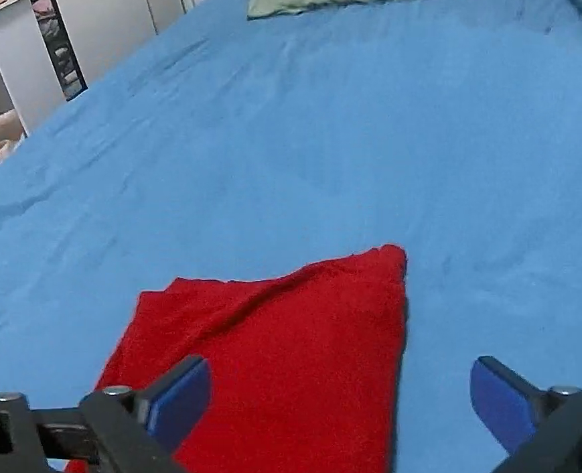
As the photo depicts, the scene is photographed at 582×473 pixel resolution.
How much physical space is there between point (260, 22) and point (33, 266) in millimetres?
974

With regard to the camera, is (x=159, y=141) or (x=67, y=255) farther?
(x=159, y=141)

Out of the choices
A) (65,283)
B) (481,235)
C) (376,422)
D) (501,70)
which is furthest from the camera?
(501,70)

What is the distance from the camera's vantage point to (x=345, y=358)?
353 millimetres

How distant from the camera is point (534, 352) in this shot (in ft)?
1.08

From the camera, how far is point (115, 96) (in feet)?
3.37

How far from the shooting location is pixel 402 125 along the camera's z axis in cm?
64.4

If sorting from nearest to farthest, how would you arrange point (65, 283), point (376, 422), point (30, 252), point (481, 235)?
point (376, 422) → point (481, 235) → point (65, 283) → point (30, 252)

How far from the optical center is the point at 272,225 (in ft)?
1.74

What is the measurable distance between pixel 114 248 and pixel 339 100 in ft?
1.34

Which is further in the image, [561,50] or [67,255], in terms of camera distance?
[561,50]

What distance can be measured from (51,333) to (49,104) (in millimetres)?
954

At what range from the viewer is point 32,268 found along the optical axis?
581 millimetres

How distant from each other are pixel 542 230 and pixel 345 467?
28.9 cm

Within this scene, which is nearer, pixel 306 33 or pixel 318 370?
pixel 318 370

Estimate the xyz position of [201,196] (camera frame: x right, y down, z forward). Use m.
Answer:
(-0.111, -0.050, 0.614)

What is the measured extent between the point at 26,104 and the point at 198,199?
0.83 meters

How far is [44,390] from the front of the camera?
0.41m

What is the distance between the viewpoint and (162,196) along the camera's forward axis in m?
0.64

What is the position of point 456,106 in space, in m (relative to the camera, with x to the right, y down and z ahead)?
(0.230, -0.186, 0.658)

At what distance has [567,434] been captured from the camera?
69 mm

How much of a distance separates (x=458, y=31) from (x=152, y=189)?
0.69 meters

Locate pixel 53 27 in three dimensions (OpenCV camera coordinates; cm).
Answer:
(-70.8, -61.2, 125.5)
